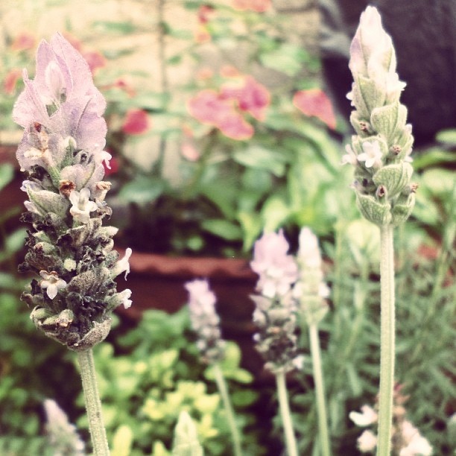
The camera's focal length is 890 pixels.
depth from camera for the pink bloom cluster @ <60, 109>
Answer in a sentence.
It's roughly 13.9 centimetres from the lens.
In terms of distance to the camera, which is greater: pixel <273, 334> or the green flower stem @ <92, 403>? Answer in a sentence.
The more distant is pixel <273, 334>.
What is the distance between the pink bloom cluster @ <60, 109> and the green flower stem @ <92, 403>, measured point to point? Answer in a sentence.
They're about 4.7 centimetres apart.
